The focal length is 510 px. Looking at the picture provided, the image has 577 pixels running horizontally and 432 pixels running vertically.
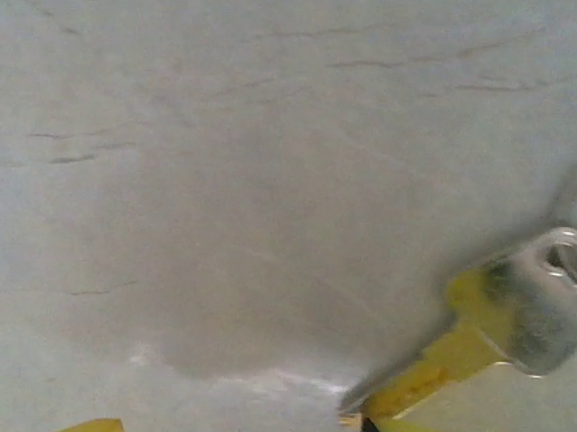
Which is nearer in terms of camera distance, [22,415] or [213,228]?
[213,228]

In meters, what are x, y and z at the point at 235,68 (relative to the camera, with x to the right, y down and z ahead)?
(-0.008, -0.023, 0.082)

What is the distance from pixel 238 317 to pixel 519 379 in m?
0.050

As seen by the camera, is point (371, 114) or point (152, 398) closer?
point (371, 114)

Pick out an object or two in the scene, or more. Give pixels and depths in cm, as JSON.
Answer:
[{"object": "slim silvery metal key", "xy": [495, 322], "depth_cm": 8.6}]

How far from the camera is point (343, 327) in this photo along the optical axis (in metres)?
0.091

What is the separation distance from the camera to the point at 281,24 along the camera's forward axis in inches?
3.14

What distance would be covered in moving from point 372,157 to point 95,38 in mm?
50

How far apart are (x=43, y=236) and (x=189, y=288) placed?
0.103 feet

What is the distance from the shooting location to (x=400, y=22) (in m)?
0.077

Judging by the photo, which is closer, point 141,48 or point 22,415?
point 141,48

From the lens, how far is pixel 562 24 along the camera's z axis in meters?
0.074

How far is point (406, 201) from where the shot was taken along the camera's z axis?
84 millimetres

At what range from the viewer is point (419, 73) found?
79mm

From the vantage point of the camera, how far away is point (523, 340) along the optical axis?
8.6 cm

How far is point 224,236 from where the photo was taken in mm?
90

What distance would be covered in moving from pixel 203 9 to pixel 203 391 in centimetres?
7.1

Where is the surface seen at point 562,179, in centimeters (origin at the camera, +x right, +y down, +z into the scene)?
(4.0, -0.5, 7.9)
